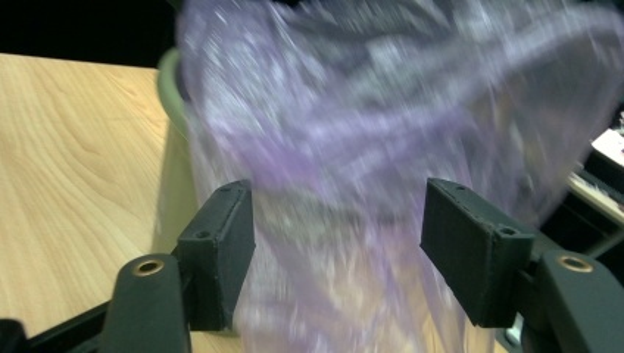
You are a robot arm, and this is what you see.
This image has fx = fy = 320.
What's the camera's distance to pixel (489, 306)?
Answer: Roughly 7.4cm
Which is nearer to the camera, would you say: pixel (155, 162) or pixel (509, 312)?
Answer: Pixel (509, 312)
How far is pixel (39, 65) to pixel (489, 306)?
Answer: Roughly 60.1cm
